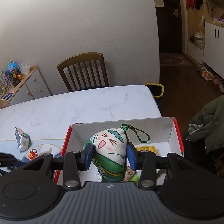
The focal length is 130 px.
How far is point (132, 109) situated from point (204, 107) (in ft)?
1.405

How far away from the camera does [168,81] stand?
186.1 centimetres

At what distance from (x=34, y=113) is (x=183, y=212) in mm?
731

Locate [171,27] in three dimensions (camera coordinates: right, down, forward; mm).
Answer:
(1292, -1835, 2141)

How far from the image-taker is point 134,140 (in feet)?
1.201

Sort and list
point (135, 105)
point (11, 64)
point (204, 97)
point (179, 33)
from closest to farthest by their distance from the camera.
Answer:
1. point (135, 105)
2. point (11, 64)
3. point (204, 97)
4. point (179, 33)

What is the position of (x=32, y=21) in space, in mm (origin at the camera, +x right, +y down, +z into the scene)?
(-775, -898, 841)

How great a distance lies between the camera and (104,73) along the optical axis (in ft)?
3.787

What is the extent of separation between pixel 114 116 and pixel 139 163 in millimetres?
395

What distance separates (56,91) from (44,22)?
2.762 feet

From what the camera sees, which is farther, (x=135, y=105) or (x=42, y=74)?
(x=42, y=74)

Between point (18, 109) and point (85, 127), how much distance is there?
0.663m

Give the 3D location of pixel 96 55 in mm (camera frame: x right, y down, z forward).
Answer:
(-137, -493, 1040)

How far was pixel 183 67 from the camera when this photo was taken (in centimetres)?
212.5

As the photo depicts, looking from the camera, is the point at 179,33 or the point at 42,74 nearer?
the point at 42,74

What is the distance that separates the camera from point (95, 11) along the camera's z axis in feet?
2.836

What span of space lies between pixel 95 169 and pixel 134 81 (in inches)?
47.15

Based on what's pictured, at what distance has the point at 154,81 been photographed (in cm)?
138.5

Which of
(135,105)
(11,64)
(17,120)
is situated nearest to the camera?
(135,105)

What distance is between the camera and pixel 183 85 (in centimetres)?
173.7

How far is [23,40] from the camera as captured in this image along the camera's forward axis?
3.158ft

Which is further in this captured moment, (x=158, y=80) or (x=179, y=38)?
(x=179, y=38)

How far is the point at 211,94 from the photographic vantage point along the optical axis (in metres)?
1.491
